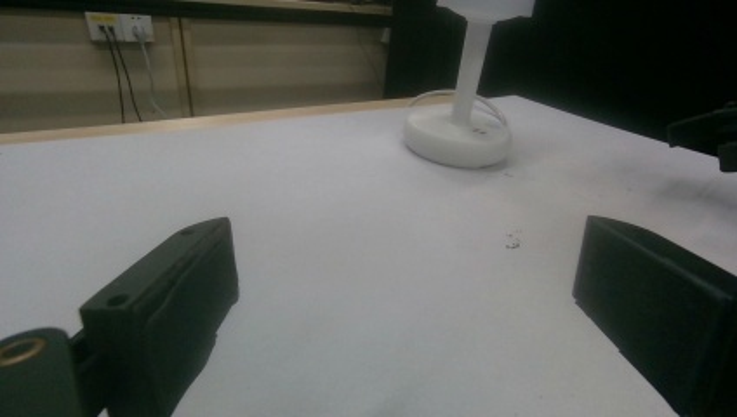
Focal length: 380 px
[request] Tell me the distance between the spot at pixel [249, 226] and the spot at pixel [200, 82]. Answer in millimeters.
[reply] Roughly 1329 mm in a straight line.
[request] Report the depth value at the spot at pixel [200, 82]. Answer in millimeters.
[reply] The depth is 1378 mm.
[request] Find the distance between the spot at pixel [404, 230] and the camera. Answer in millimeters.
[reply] Roughly 274 mm.
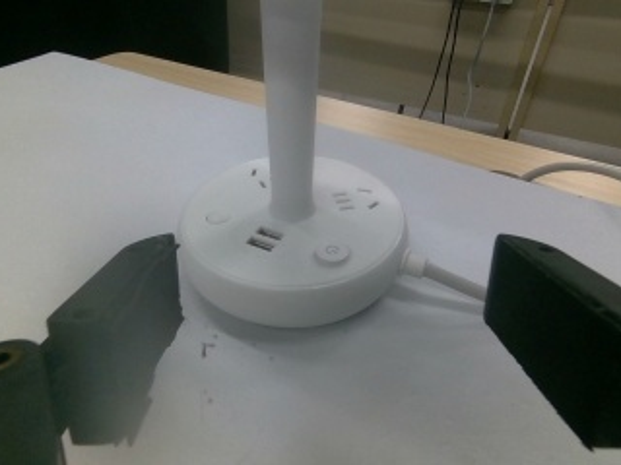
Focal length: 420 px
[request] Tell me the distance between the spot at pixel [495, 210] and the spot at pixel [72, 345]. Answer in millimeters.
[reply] Roughly 257 mm in a straight line.
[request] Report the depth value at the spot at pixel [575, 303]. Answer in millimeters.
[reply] The depth is 77 mm.
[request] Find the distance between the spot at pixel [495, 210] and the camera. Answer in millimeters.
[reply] Roughly 269 mm.
